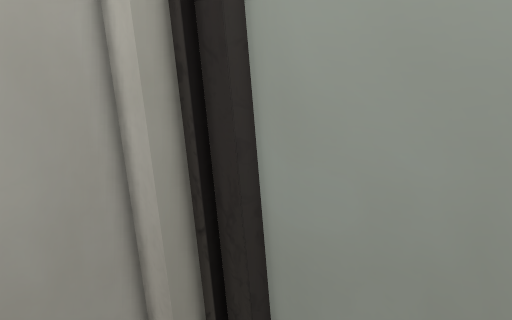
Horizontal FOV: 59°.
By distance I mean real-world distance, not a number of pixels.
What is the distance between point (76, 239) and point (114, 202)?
8.1cm

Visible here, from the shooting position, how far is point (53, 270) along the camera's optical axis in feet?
2.253

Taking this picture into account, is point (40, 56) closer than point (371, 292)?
No

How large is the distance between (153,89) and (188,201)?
0.185m

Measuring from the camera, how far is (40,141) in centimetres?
65.4

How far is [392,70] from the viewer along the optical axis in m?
0.457

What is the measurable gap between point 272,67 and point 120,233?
385mm

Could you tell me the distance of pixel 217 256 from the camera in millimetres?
731

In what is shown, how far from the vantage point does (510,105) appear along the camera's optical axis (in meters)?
0.380

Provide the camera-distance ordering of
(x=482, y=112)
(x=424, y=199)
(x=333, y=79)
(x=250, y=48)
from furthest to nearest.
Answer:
1. (x=250, y=48)
2. (x=333, y=79)
3. (x=424, y=199)
4. (x=482, y=112)

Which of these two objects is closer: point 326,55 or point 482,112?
point 482,112

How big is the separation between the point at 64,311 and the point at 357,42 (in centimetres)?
59.1

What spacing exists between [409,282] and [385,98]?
20.3 cm

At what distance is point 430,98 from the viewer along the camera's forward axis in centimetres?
43.2

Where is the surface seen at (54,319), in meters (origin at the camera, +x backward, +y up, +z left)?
(-0.696, -0.247, 0.312)

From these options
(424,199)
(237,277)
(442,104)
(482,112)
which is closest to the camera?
(482,112)

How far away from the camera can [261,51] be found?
596mm

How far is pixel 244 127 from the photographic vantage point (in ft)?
2.091

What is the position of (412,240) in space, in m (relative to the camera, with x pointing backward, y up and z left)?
(-0.480, -0.086, -0.167)

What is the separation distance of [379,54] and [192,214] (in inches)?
15.83

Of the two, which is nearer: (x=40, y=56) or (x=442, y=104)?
(x=442, y=104)

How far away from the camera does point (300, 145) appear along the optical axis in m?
0.577

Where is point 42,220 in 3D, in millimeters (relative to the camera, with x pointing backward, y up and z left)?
(-668, -90, 317)
